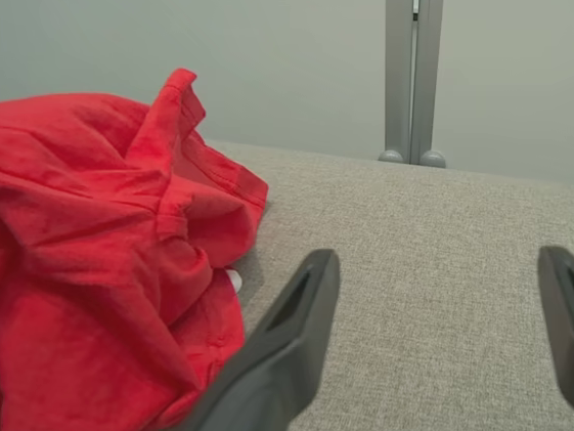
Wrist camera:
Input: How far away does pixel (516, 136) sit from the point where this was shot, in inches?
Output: 25.2 in
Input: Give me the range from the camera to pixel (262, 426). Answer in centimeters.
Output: 7.6 cm
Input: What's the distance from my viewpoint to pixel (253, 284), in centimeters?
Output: 27.7 cm
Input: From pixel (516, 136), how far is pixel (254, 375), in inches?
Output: 25.8 in
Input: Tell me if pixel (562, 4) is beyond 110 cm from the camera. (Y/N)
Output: N
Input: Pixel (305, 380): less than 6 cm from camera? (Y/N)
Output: N
